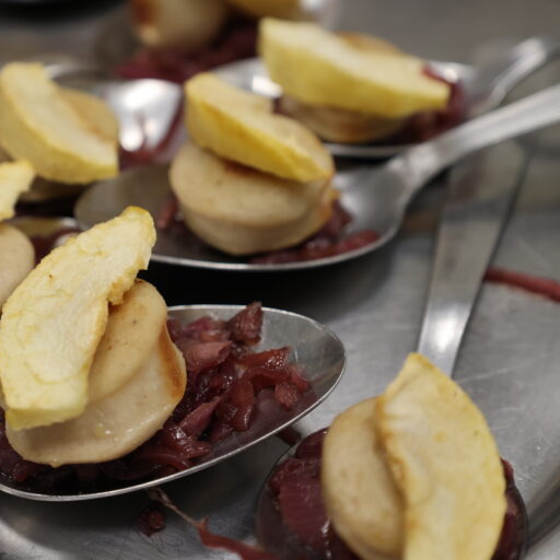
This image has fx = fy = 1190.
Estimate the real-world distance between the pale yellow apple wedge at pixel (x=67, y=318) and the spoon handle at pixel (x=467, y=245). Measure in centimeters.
9.9 cm
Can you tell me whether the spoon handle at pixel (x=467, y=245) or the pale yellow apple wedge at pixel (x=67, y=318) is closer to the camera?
the pale yellow apple wedge
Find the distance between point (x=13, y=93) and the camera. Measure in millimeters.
252 mm
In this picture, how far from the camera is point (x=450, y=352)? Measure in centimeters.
22.7 cm
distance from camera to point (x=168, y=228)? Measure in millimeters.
250 mm
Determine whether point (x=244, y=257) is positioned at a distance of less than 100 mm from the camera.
no
